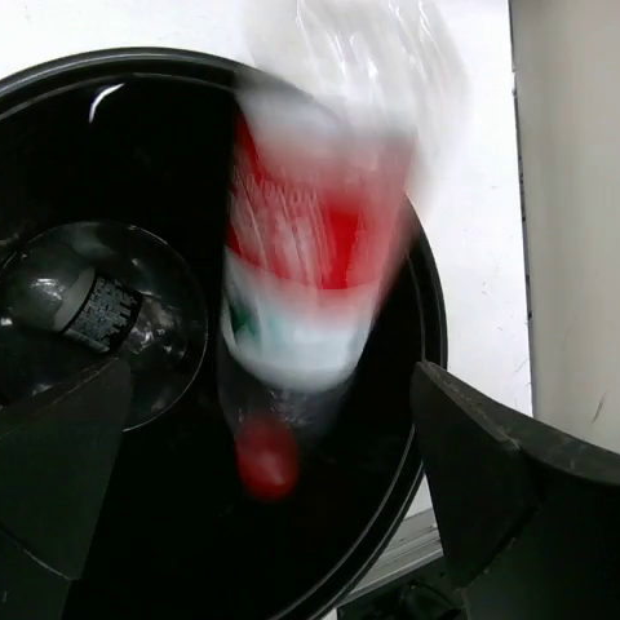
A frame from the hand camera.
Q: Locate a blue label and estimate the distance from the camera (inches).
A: I can't answer that: there isn't a blue label in the photo.
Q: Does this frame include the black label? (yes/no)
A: Yes.
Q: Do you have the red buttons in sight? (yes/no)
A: No.
